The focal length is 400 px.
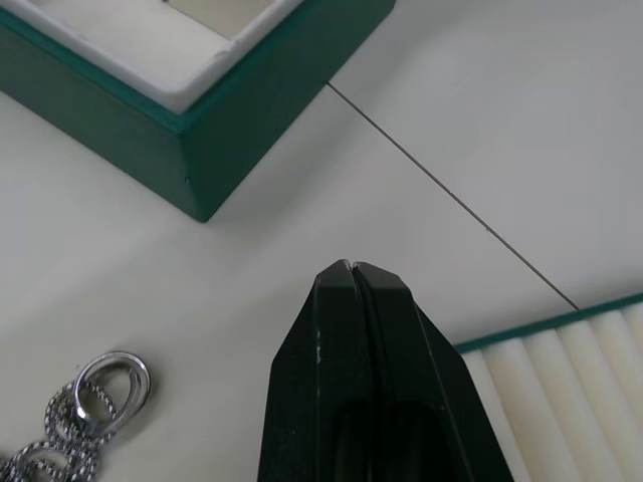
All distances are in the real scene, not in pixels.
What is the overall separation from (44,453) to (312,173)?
0.125 m

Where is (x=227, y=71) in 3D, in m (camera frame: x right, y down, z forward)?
(-0.026, -0.046, 0.106)

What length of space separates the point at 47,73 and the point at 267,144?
2.85 inches

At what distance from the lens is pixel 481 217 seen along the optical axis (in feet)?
0.558

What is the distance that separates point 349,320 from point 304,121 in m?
0.123

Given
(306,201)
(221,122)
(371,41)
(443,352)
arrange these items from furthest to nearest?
(371,41), (306,201), (221,122), (443,352)

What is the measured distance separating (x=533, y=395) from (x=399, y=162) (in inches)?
4.06

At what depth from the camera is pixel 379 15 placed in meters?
0.193

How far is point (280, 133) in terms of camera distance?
0.160 m

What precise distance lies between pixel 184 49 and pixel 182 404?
5.91 inches

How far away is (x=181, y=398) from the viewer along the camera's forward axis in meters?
0.119

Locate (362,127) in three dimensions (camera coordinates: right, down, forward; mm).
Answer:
(18, -51, 175)

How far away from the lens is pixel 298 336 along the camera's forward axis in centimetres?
6.9

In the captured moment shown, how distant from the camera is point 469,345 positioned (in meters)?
0.128

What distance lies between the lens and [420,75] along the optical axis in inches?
7.70

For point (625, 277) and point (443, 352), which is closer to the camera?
point (443, 352)

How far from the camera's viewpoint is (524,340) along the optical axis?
13.0 centimetres

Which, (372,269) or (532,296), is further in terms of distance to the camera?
(532,296)

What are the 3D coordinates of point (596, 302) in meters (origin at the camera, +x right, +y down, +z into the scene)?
(0.113, 0.026, 0.160)

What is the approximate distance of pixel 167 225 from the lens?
0.140 meters

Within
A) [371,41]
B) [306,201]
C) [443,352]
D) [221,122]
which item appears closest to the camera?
[443,352]

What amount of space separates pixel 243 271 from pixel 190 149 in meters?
0.050

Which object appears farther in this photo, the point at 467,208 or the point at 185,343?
the point at 467,208
